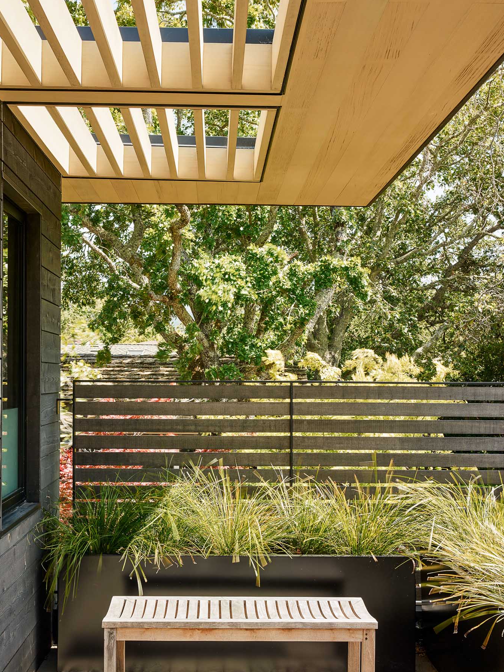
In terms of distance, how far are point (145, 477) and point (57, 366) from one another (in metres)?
1.59

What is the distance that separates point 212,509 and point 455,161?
997 cm

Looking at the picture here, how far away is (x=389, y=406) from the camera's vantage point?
5348 mm

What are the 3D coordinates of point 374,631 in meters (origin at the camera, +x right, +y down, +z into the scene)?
(0.50, 1.20, 3.01)

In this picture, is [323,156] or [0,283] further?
[323,156]

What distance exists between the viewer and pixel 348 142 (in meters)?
3.35

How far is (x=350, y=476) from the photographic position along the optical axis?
542 cm

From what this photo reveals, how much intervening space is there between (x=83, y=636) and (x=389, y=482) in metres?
2.52

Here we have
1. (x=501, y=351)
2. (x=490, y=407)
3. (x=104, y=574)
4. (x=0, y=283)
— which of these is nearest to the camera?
(x=0, y=283)

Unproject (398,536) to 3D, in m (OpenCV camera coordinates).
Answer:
(0.74, 1.00, 3.67)

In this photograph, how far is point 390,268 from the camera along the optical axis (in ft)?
41.6

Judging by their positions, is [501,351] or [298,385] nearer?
[298,385]

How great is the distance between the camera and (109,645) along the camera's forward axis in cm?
303

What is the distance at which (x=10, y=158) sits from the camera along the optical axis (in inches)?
123

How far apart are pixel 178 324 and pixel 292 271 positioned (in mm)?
3015

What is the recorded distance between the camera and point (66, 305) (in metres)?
12.4

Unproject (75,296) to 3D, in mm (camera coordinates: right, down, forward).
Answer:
(-2823, -649, 11562)

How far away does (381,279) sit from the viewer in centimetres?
1284

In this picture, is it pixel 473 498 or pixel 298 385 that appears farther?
pixel 298 385

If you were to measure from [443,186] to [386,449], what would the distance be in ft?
28.9

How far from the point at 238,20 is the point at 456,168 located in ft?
35.9

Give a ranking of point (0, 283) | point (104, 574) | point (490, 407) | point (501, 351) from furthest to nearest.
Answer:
point (501, 351) → point (490, 407) → point (104, 574) → point (0, 283)

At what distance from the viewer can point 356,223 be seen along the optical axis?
12208mm
